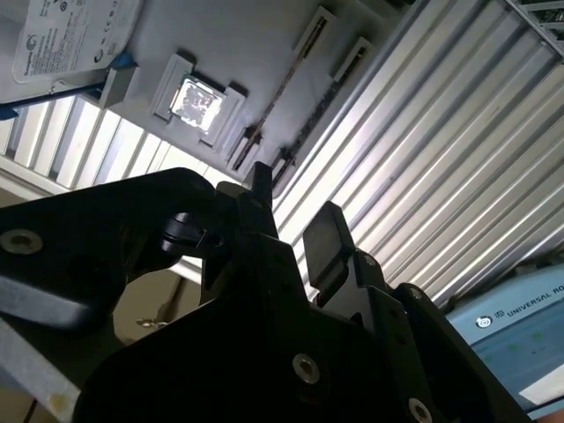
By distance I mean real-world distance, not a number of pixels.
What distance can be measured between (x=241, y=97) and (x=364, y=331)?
0.24 meters

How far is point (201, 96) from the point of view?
279mm

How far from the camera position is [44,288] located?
0.198ft

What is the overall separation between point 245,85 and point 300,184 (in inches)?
4.12

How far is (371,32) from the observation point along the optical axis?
0.870 feet

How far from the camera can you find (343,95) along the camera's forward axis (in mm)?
285

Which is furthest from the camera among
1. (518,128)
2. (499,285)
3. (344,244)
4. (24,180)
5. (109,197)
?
(499,285)

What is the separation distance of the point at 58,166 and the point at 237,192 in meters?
0.29

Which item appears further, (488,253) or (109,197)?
(488,253)

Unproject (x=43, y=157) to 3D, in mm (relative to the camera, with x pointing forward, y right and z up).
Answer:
(326, -225, 51)

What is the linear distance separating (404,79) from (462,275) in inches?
8.96

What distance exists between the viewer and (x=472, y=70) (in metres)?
0.28

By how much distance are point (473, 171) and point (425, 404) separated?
0.31m

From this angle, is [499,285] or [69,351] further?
[499,285]

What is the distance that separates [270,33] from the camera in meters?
0.27

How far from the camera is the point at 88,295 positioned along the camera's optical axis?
2.49 inches

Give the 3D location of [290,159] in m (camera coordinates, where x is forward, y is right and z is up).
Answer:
(0.301, 0.008, 0.045)

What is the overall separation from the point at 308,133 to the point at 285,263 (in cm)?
23.0

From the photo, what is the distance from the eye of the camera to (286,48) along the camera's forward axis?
0.890 ft

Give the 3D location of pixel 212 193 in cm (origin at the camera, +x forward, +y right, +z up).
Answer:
(10.8, -2.1, 0.5)

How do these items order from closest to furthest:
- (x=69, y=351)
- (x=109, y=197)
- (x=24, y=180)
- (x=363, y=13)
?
(x=69, y=351) < (x=109, y=197) < (x=363, y=13) < (x=24, y=180)

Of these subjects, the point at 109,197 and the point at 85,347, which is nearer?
the point at 85,347

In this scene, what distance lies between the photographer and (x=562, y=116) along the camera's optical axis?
0.30m
